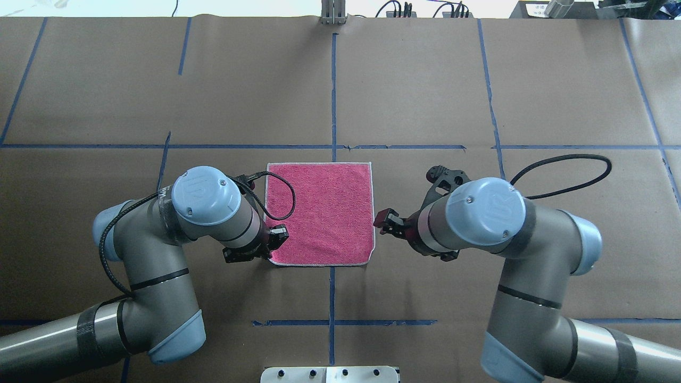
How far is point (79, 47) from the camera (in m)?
0.99
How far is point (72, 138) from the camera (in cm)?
89.6
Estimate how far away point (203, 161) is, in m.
0.89
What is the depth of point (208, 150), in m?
0.89
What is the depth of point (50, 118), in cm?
91.1
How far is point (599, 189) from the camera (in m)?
0.86
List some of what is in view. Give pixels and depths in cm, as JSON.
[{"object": "aluminium frame post", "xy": [333, 12], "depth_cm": 99.2}]
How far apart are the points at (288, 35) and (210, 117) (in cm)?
31.7
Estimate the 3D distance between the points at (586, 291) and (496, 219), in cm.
54.2
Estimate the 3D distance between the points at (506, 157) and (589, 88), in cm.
32.2
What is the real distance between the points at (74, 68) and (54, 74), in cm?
5.1
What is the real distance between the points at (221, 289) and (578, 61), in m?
1.06
